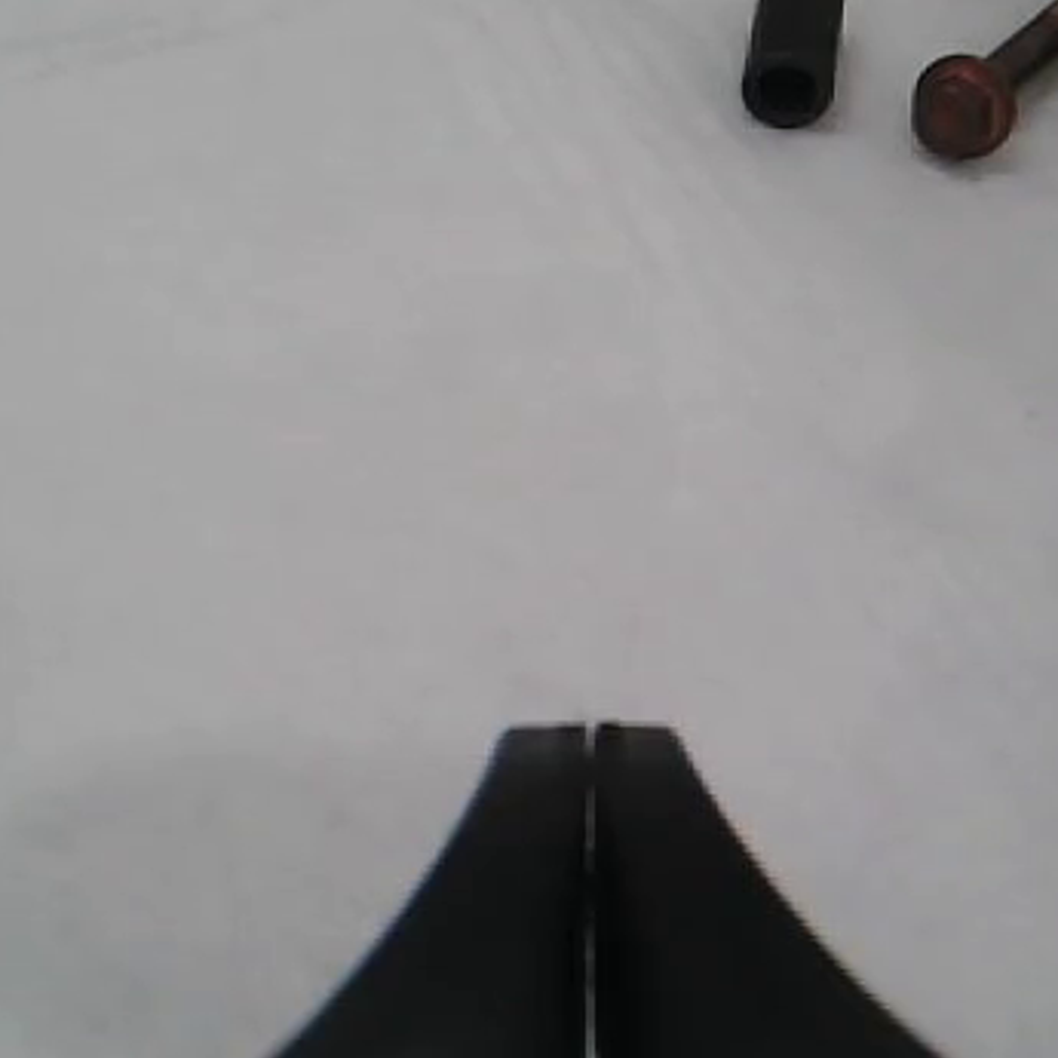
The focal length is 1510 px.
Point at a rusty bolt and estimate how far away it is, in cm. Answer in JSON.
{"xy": [1007, 72], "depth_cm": 29.9}
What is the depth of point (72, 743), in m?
0.204
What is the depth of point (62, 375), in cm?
24.1
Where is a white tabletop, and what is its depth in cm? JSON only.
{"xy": [145, 317], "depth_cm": 25.0}
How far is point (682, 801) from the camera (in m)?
0.100
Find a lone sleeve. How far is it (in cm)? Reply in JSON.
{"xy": [792, 41], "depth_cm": 28.7}
